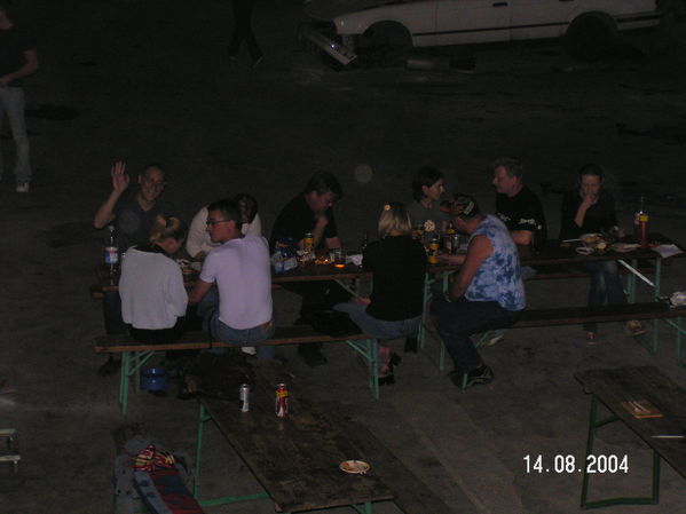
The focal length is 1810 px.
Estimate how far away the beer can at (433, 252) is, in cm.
1306.4
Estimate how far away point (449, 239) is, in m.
13.22
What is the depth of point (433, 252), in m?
13.03
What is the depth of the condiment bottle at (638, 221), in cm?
1358.0
